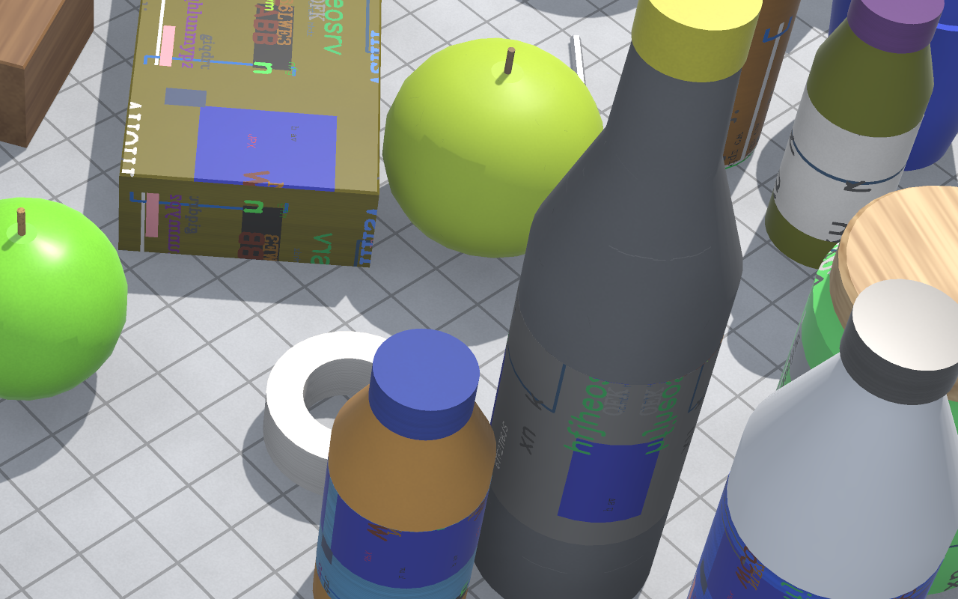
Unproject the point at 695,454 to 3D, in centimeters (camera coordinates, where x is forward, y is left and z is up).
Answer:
(75.6, -7.3, -5.2)

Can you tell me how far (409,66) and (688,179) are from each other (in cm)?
30.4

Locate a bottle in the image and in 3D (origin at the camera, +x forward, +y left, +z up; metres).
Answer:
(620,319), at (0.602, -0.038, -0.005)

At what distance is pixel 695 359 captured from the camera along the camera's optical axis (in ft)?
2.04

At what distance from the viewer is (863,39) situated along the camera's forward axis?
0.76 metres

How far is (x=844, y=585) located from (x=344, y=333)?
22.7 cm

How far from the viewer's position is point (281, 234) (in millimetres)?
781

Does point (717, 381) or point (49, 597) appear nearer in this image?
point (49, 597)

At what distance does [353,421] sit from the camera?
25.12 inches

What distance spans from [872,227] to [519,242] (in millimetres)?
141

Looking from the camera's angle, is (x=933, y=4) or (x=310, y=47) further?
(x=310, y=47)

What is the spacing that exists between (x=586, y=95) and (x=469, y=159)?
0.05 meters

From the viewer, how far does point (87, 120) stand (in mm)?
827

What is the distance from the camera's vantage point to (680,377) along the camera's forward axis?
0.62 metres

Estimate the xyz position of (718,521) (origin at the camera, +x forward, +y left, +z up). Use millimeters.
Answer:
(612, -65, -60)

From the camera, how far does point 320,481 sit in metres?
0.72

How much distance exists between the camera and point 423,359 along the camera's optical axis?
2.058 feet

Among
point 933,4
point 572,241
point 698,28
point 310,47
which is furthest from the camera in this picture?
point 310,47
